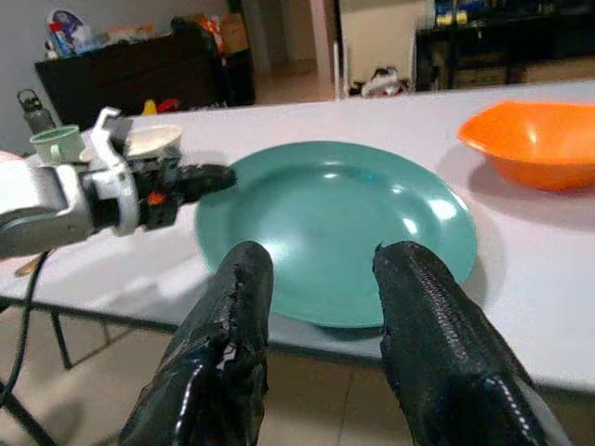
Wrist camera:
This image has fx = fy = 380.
nearer the camera? point (529, 347) or the plate @ (334, 223)
1) the plate @ (334, 223)
2) point (529, 347)
2
please estimate depth for point (500, 165)
1) 0.14 metres
2) 0.08 metres
3) 0.37 metres
4) 0.23 metres
3
What is the depth value of point (175, 347)?
1) 0.03 metres
2) 0.06 metres
2
is the camera less than 0.5 metres away from point (548, 276)
1) No
2) Yes
2
What is the true 3D distance from point (175, 347) to the plate @ (334, 223)?
1) 0.14 metres
2) 0.28 metres
2
Between point (330, 146) and point (390, 333), which is at greater depth?
1) point (330, 146)
2) point (390, 333)
1
At what distance from the camera does point (462, 309) appear?
1) 0.13 metres
2) 0.03 metres
3) 0.07 metres
4) 0.25 metres
3
